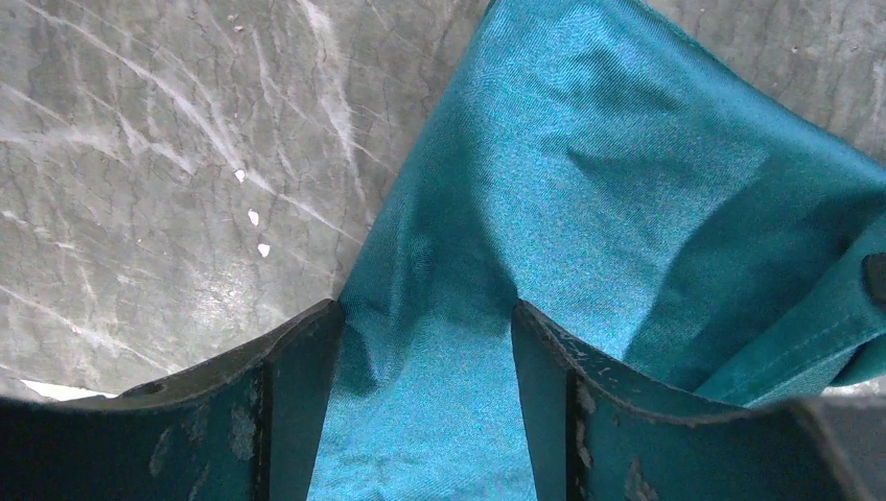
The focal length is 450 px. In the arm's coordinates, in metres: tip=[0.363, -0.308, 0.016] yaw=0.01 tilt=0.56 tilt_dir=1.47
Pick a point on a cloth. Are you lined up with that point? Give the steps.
Cloth: pixel (620, 193)
Where the gripper would land: (423, 306)
Error right in the picture ≈ 0.062 m
Error up in the picture ≈ 0.037 m
Picture right, in the arm's axes = (cos(yaw), sin(yaw)) = (cos(0.01), sin(0.01)) = (1.000, 0.010)
Picture up, in the arm's axes = (-sin(yaw), cos(yaw)) = (-0.010, 1.000)
Move = error right * picture right + error up * picture up = 0.062 * (1.000, 0.010) + 0.037 * (-0.010, 1.000) = (0.062, 0.038) m
Goal = tip + move = (0.363, -0.308) + (0.062, 0.038) = (0.425, -0.270) m
Length of the move = sqrt(0.062^2 + 0.038^2) = 0.073 m
Lined up (within 0.02 m)? 0.073 >= 0.02, so no
